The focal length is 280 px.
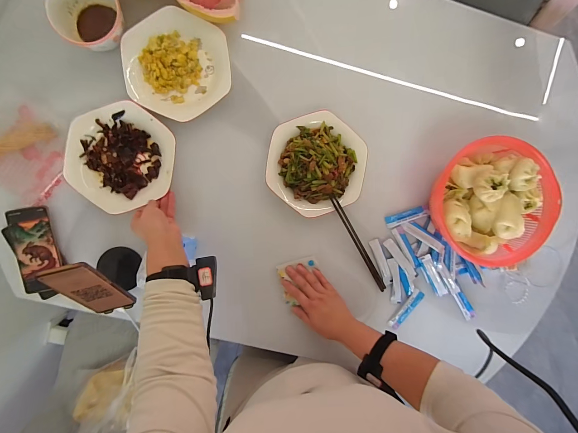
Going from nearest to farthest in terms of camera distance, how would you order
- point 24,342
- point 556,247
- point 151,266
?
point 151,266 → point 556,247 → point 24,342

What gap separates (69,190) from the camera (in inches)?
21.11

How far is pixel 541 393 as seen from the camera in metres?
1.298

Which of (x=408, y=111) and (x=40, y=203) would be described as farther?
(x=408, y=111)

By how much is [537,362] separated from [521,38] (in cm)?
142.5

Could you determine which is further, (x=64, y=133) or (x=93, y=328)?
(x=93, y=328)

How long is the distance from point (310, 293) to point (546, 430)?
165.1 centimetres

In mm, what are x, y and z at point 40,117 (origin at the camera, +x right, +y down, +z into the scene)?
(-479, -191, 536)

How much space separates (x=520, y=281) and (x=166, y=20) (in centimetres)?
89.6

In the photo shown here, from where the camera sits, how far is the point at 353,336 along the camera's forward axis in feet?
1.720

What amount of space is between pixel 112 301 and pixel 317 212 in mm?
413

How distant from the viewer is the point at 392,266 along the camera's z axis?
606 mm

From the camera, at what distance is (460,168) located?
0.538 meters

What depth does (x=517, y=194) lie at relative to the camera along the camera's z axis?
0.542 m

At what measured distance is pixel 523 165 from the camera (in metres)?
0.504

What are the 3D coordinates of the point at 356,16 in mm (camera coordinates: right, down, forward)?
(145, -433, 599)

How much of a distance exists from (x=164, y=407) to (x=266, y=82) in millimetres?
594

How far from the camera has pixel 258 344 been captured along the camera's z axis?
2.474 feet

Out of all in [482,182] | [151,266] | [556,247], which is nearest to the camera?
[151,266]

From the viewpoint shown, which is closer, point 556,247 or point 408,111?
point 408,111

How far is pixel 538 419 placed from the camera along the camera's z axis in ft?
4.363

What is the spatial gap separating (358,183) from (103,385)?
83.6 cm

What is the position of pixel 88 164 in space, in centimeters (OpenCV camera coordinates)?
(-38.6, -10.0, 53.3)
